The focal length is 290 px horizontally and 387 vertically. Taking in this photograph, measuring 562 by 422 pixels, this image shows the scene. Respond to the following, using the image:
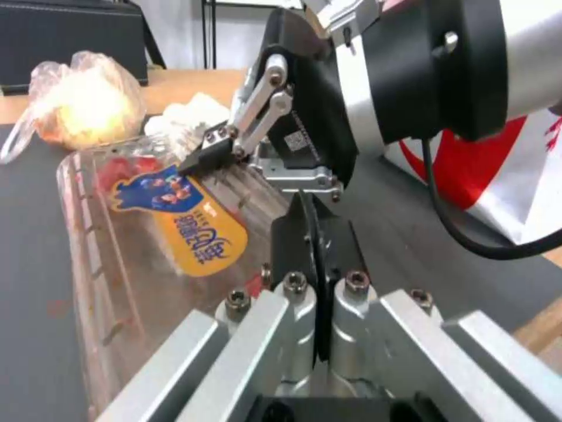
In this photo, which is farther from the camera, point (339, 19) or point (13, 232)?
point (13, 232)

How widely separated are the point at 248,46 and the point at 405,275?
311.0 cm

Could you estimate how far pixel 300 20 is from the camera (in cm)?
12.9

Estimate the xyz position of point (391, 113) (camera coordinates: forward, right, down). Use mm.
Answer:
(122, 48, -32)

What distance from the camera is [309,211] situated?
0.130 meters

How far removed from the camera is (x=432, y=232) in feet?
0.811

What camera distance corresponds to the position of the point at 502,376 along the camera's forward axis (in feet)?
0.218

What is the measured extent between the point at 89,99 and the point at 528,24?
1.119ft

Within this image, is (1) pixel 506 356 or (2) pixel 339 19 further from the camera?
(2) pixel 339 19

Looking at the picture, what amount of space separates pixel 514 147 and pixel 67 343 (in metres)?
0.311

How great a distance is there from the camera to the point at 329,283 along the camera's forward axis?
0.320ft

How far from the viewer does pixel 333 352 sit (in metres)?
0.097

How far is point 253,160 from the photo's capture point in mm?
164

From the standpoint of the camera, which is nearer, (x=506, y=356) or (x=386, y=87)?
(x=506, y=356)

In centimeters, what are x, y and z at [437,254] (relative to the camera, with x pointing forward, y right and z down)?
(22.7, 12.6, 2.5)

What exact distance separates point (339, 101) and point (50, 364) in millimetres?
170

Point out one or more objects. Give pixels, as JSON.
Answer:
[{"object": "tray", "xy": [147, 234]}]

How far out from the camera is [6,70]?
0.399 metres
